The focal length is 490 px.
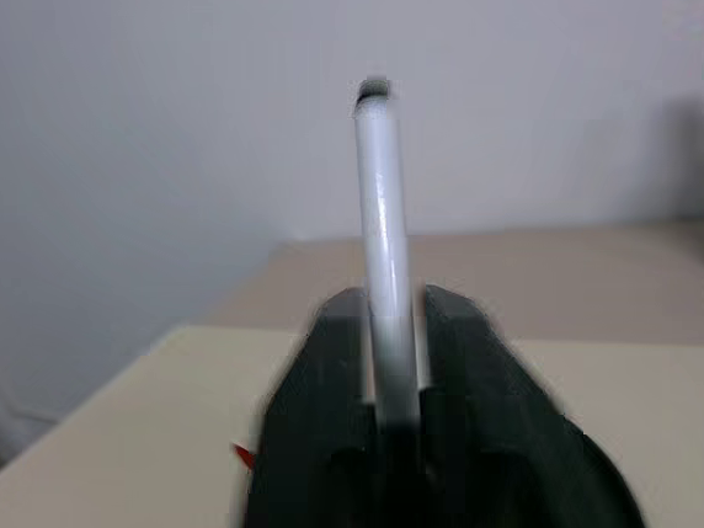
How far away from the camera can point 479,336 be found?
7.2cm

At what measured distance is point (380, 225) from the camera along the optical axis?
9.1 centimetres

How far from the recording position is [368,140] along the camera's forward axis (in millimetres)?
96

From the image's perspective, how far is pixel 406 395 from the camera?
0.268 ft

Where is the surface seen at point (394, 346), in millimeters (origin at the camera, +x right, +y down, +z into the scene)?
(7, 14, 84)

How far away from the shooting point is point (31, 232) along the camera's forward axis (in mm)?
807

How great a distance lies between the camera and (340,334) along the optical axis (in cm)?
7.4

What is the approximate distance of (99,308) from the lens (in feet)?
2.682

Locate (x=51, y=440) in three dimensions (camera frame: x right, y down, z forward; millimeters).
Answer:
(-228, 134, 363)

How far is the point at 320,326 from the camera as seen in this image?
0.077 m

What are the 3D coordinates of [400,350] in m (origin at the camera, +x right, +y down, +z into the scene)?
(0.008, 0.015, 0.084)

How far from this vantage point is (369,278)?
89 mm
